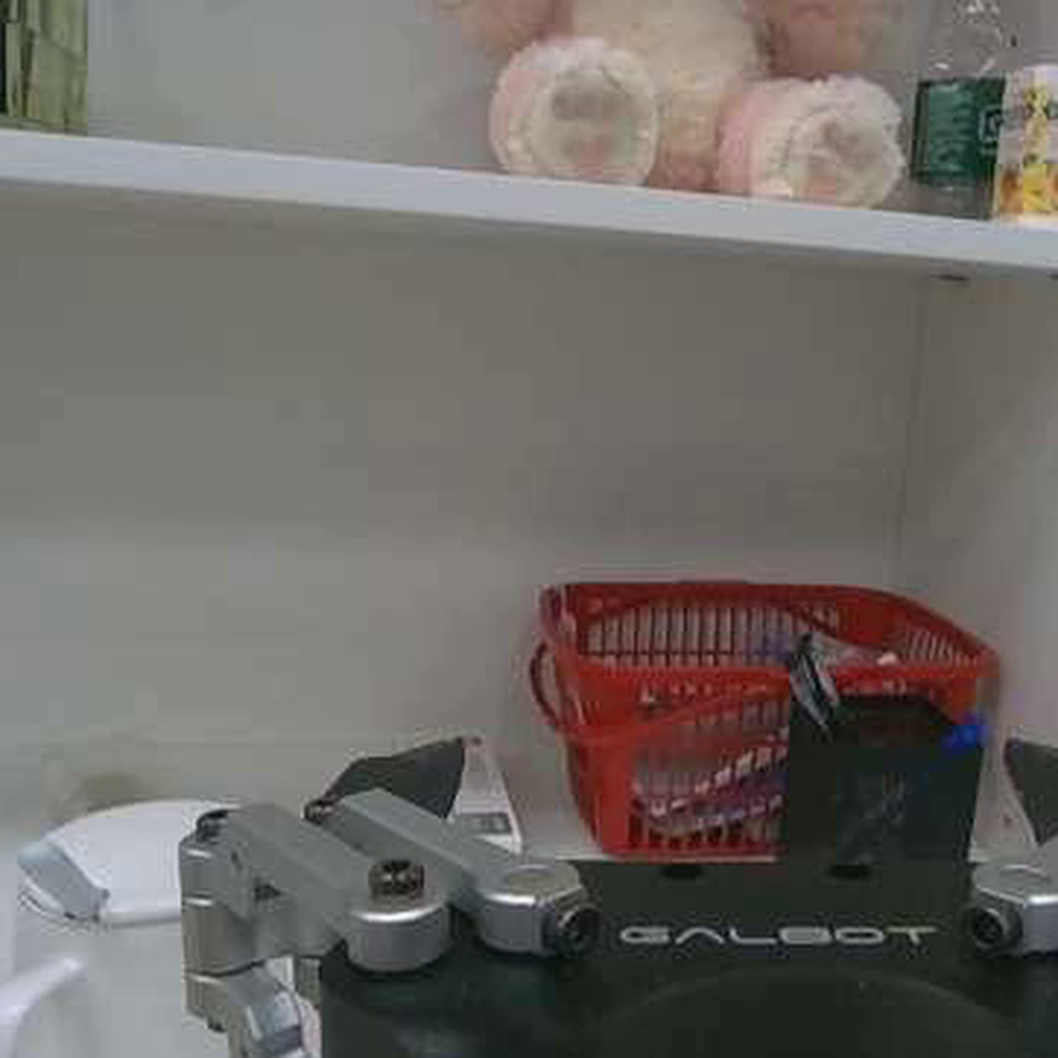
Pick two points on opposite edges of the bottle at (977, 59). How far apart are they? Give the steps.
Actual size ≈ 4.8 cm
Opposite edges: (926, 51), (1012, 66)
Size in the image = sqrt((1012 - 926)^2 + (66 - 51)^2) = 87 px
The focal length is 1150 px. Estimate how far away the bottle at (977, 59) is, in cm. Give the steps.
Depth = focal length * actual size / size in the image = 1150 * 4.8 / 87 = 63.4 cm
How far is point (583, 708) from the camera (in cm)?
60.5
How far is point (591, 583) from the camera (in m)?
0.741
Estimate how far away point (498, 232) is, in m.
0.551
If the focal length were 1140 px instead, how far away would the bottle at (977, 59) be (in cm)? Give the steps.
Depth = focal length * actual size / size in the image = 1140 * 4.8 / 87 = 62.9 cm
